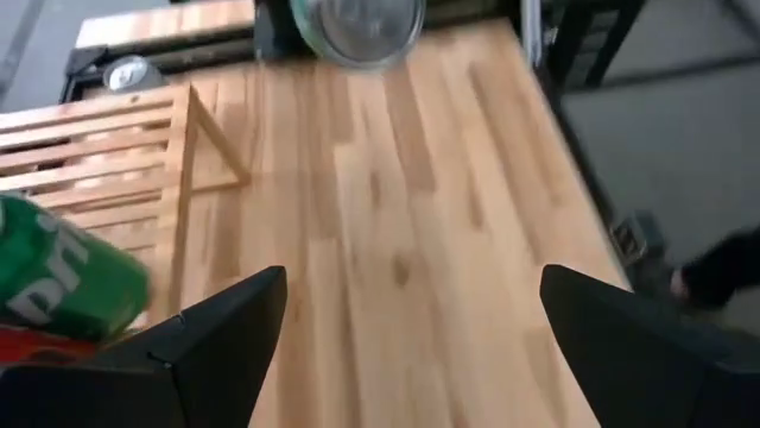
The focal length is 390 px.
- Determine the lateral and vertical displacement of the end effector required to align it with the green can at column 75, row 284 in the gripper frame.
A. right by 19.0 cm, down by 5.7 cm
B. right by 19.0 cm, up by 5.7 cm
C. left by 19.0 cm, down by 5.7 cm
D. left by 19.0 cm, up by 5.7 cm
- C
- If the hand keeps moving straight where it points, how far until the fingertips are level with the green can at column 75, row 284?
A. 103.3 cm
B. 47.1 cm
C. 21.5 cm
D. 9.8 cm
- D
